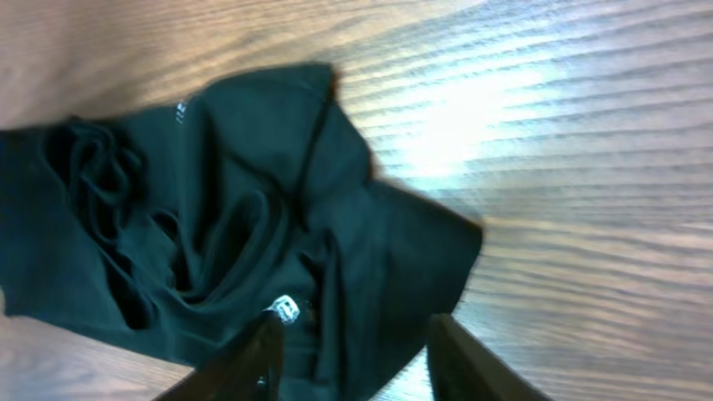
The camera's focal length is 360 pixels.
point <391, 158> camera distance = 22.1 centimeters
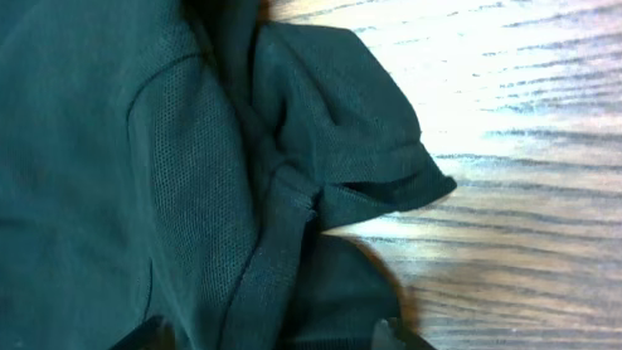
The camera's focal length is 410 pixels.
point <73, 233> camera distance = 16.7 centimeters
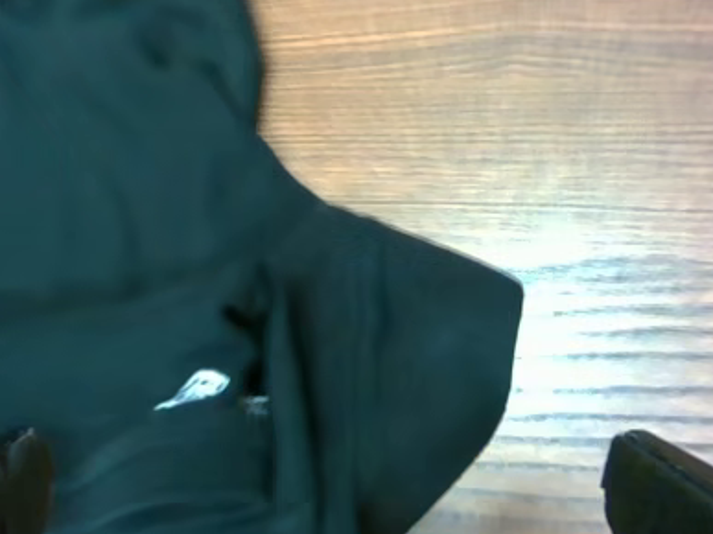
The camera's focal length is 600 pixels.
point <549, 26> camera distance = 25.9 centimeters
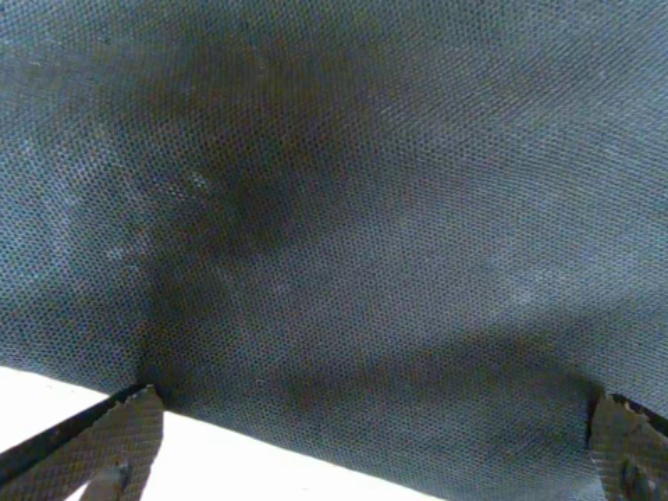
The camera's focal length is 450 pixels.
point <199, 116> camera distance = 9.2 centimeters
